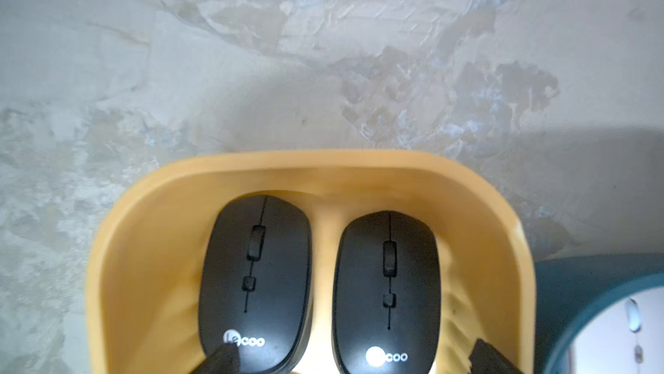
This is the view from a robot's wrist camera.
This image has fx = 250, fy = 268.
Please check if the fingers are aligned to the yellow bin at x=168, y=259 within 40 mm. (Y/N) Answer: N.
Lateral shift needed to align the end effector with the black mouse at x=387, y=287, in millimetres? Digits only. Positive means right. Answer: 16
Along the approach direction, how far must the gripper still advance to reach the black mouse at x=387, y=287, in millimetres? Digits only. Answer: 38
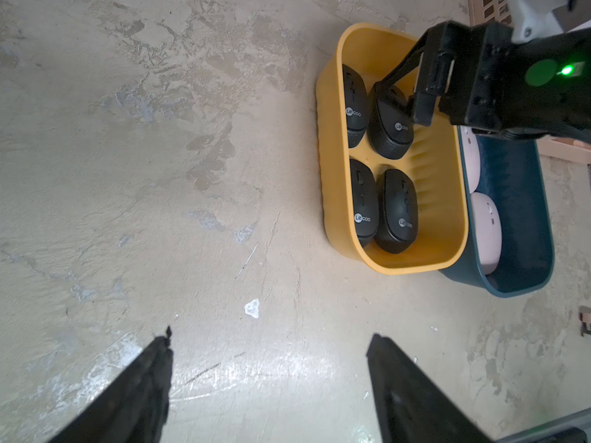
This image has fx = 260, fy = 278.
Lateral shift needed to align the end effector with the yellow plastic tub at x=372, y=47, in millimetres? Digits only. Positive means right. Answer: 113
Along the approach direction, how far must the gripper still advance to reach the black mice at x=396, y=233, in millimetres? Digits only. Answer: 184
